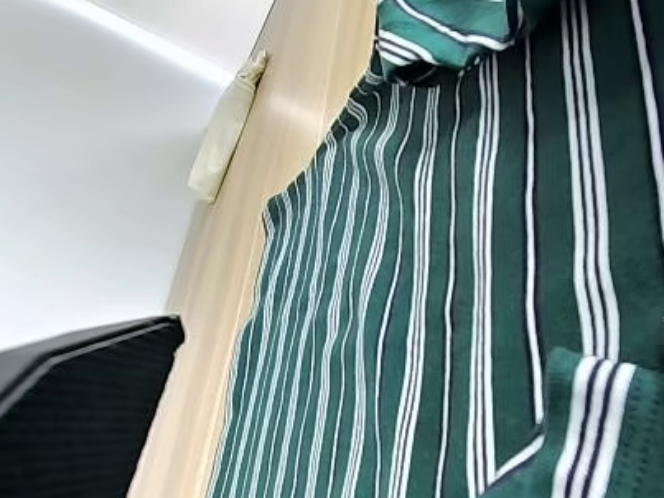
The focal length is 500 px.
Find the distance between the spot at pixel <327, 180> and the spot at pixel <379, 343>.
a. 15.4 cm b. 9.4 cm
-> a
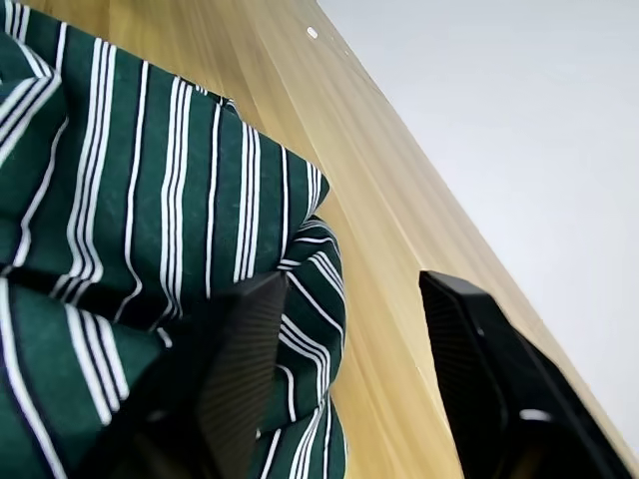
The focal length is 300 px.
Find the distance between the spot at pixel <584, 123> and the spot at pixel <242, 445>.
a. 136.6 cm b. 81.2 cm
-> b
